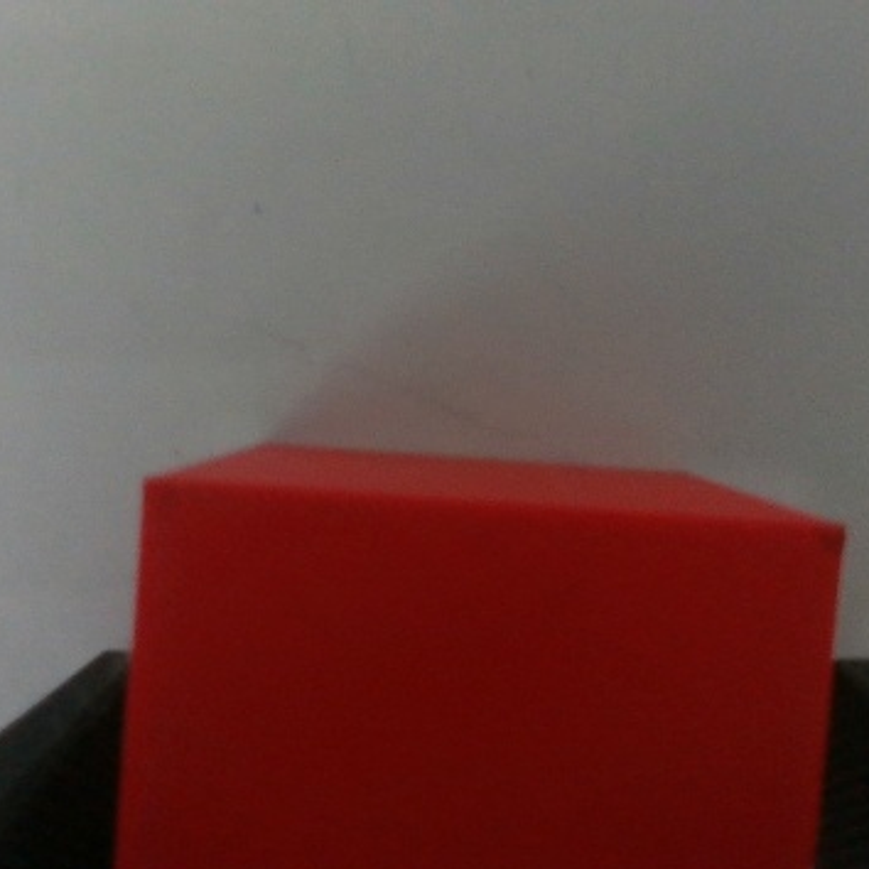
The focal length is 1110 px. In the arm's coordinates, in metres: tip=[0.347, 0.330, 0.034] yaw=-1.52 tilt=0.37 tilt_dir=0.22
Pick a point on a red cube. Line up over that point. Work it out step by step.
Red cube: pixel (482, 664)
Where the gripper would land: (484, 735)
Gap right in the picture ≈ 0.000 m
Gap up in the picture ≈ 0.012 m
Picture right, in the arm's axes = (cos(yaw), sin(yaw)) = (cos(-1.52), sin(-1.52)) = (0.051, -0.999)
Picture up, in the arm's axes = (-sin(yaw), cos(yaw)) = (0.999, 0.051)
Move = gap right * picture right + gap up * picture up = 0.000 * (0.051, -0.999) + 0.012 * (0.999, 0.051) = (0.012, 0.001) m
Goal = tip + move = (0.347, 0.330) + (0.012, 0.001) = (0.359, 0.331) m
Distance to move = sqrt(0.012^2 + 0.001^2) = 0.012 m
Lined up before moving (within 0.02 m)? 0.012 < 0.02, so yes
